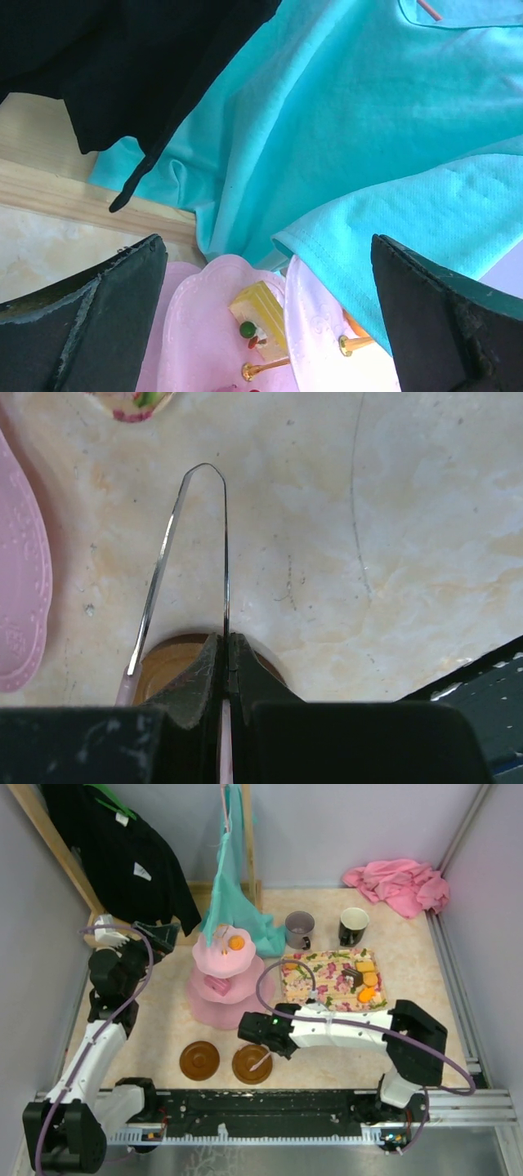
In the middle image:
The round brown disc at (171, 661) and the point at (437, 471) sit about 18 centimetres from each other.
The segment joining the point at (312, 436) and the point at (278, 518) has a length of 4 centimetres.
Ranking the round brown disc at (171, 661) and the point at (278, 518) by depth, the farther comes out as the round brown disc at (171, 661).
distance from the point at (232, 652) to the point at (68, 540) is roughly 15 centimetres
